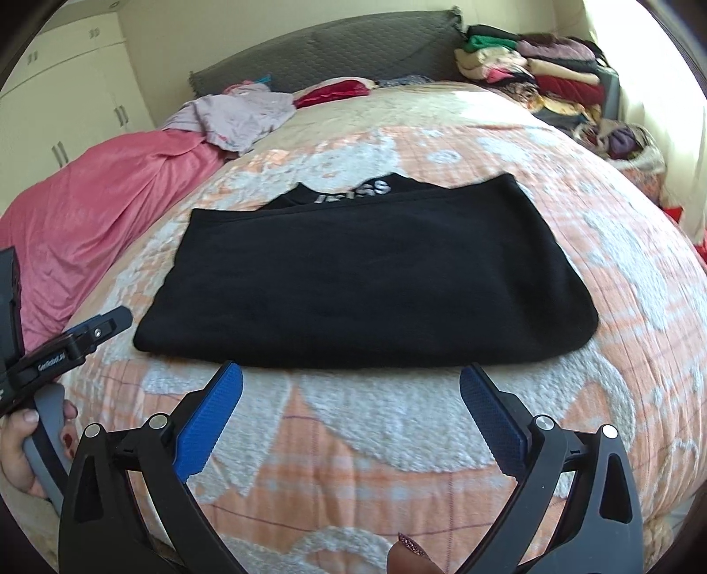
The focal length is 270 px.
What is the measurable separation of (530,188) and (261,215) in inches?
14.15

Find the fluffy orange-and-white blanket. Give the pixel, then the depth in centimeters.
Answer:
[442,424], 14.2 centimeters

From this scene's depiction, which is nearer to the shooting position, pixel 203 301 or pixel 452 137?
pixel 203 301

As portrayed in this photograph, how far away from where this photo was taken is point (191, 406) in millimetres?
74

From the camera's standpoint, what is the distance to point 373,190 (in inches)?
12.50

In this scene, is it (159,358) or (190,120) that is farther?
(190,120)

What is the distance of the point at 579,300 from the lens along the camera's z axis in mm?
142

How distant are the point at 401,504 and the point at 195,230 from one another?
0.367m

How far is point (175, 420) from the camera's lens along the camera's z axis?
2.63 inches

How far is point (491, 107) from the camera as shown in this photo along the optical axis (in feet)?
2.165

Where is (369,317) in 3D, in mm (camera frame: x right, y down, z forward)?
(12, 18, 179)

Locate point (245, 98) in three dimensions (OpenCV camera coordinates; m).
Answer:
(-0.565, -1.022, 1.098)

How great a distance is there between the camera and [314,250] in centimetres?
24.7

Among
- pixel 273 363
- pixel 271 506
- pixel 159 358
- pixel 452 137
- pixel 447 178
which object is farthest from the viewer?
pixel 452 137

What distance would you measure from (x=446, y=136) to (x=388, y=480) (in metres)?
0.591

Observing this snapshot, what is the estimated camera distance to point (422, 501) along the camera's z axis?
0.116 metres

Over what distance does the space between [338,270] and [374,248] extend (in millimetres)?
36

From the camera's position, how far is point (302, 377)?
18.0 cm
